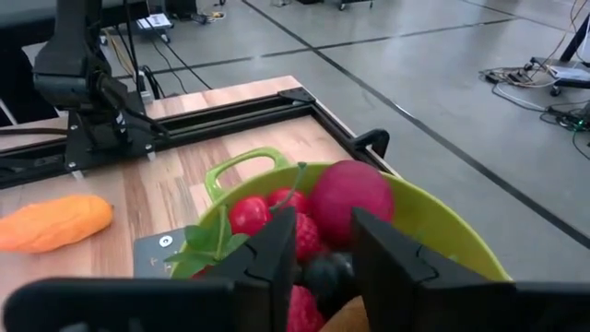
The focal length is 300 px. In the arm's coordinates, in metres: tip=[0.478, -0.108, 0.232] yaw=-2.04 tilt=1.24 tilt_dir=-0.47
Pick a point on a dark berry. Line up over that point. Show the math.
Dark berry: pixel (324, 275)
Going straight down, the gripper lands at: (318, 274)
Gap right in the image ≈ 0.003 m
Gap up in the image ≈ -0.001 m
Image right, in the arm's axes = (cos(yaw), sin(yaw)) = (cos(-2.04), sin(-2.04)) = (-0.452, -0.892)
Image up, in the arm's axes = (-sin(yaw), cos(yaw)) = (0.892, -0.452)
Move = gap right × image right + gap up × image up = 0.003 × (-0.452, -0.892) + (-0.001) × (0.892, -0.452) = (-0.002, -0.002) m
New position = tip + move = (0.478, -0.108) + (-0.002, -0.002) = (0.476, -0.110) m
Length of the move = √((-0.002)² + (-0.002)²) = 0.003 m
Lined up before moving (within 0.02 m)? 0.003 < 0.02, so yes
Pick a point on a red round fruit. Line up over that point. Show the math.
Red round fruit: pixel (348, 199)
Going straight down, the gripper lands at: (318, 274)
Gap right in the image ≈ 0.016 m
Gap up in the image ≈ 0.034 m
Image right, in the arm's axes = (cos(yaw), sin(yaw)) = (cos(-2.04), sin(-2.04)) = (-0.452, -0.892)
Image up, in the arm's axes = (-sin(yaw), cos(yaw)) = (0.892, -0.452)
Move = gap right × image right + gap up × image up = 0.016 × (-0.452, -0.892) + 0.034 × (0.892, -0.452) = (0.023, -0.030) m
New position = tip + move = (0.478, -0.108) + (0.023, -0.030) = (0.501, -0.138) m
Length of the move = √(0.023² + (-0.030)²) = 0.038 m
Lined up before moving (within 0.02 m)? 0.038 ≥ 0.02, so no
